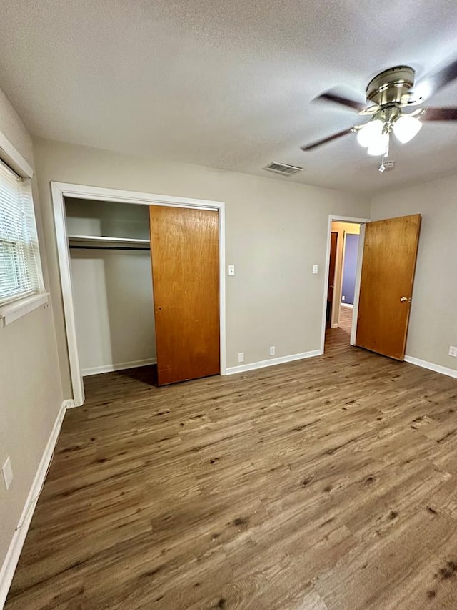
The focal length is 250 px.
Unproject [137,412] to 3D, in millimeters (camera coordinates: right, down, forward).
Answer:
(-903, 1063, 2479)

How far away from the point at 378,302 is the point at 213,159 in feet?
10.5

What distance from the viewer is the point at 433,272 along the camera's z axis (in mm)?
3340

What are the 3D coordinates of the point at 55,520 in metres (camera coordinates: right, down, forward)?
(-0.99, 1.23, 1.42)

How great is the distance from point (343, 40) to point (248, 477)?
252 centimetres

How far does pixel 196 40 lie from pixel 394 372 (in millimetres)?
3813

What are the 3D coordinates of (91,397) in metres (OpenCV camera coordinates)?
(-1.50, 1.02, 2.74)

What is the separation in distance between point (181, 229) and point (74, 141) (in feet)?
3.85

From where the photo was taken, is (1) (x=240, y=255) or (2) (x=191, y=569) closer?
(2) (x=191, y=569)

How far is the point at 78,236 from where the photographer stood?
110 inches

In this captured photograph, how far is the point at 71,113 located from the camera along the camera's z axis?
1.77 meters

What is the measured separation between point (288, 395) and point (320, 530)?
4.66 feet

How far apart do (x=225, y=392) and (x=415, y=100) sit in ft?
9.35

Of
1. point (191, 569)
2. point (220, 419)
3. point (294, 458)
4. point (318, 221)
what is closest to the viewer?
point (191, 569)

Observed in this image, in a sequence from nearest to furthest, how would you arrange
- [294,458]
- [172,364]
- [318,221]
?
[294,458]
[172,364]
[318,221]

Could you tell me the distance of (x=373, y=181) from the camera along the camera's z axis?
10.6ft

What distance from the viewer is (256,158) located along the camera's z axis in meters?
2.54

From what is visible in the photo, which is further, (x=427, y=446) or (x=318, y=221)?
(x=318, y=221)

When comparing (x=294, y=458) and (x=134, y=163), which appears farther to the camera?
(x=134, y=163)

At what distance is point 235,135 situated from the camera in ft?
6.79

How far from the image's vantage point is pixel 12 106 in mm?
1673

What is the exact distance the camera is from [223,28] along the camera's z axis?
1.13 metres

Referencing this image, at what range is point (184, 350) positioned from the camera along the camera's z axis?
3.04 metres
